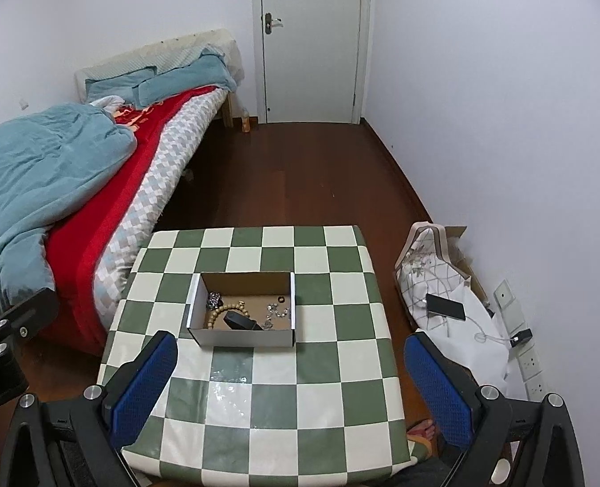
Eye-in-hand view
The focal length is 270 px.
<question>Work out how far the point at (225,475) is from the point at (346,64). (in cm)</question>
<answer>249.0 cm.</answer>
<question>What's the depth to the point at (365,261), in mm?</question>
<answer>600 mm.</answer>
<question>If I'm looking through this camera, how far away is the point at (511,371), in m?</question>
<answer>0.614 m.</answer>
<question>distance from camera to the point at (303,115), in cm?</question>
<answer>225.4 cm.</answer>
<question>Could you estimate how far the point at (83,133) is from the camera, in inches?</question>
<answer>29.7 in.</answer>
